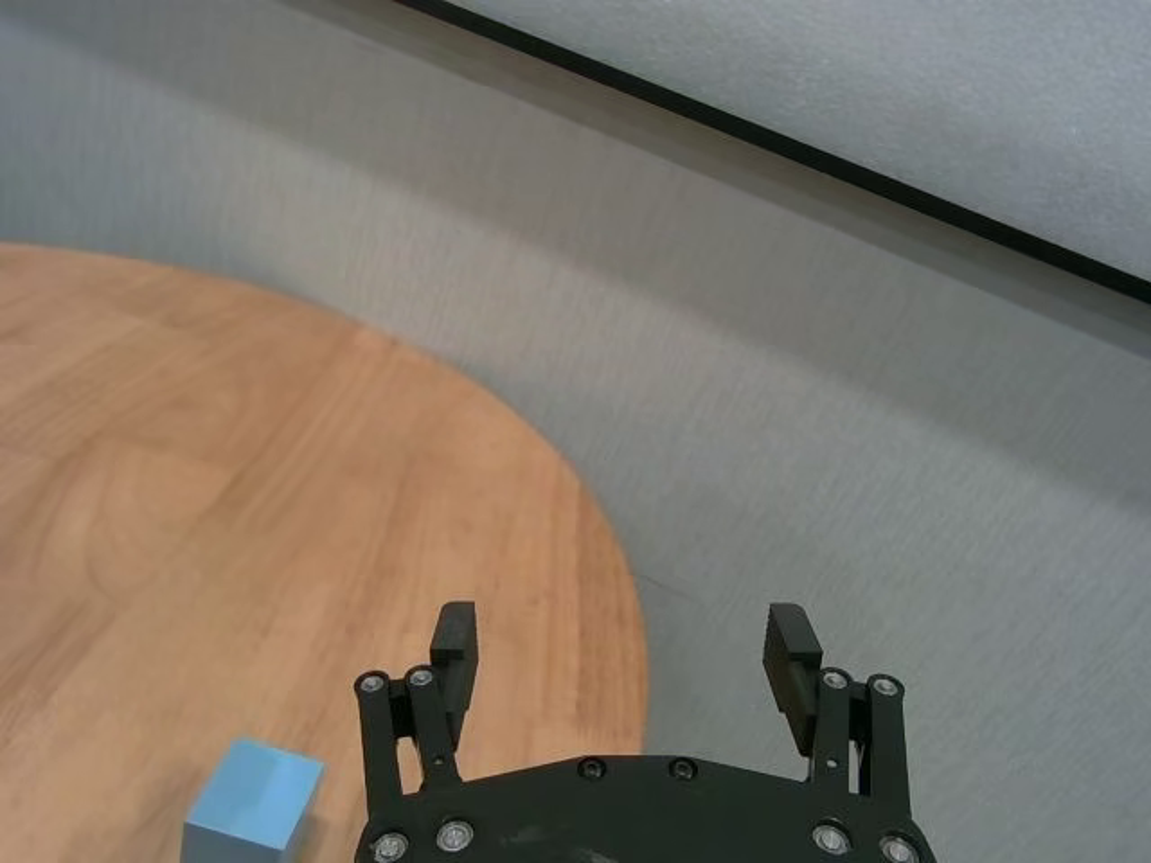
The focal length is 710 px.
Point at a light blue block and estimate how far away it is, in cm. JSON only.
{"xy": [245, 818], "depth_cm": 21.0}
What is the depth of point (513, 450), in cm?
50.1
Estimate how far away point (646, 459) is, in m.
0.580
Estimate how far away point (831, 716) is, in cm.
13.1
